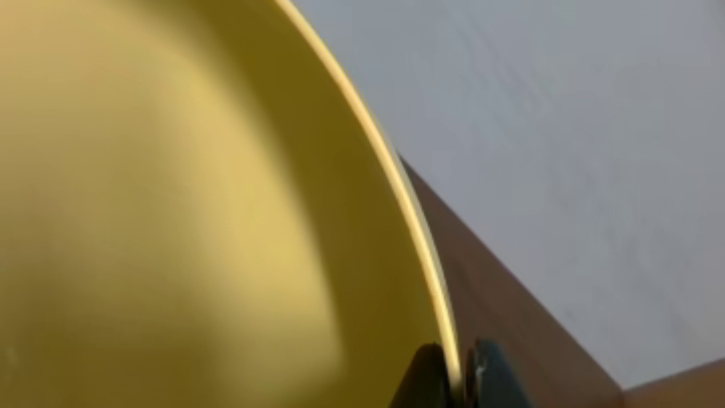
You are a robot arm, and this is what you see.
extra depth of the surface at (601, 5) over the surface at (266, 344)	44.4 centimetres
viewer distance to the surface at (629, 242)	76.7 centimetres
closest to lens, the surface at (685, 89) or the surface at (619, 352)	the surface at (685, 89)
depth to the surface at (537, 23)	59.7 centimetres
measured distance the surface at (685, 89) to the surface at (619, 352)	42.9 centimetres
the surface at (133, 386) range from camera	15.1 centimetres
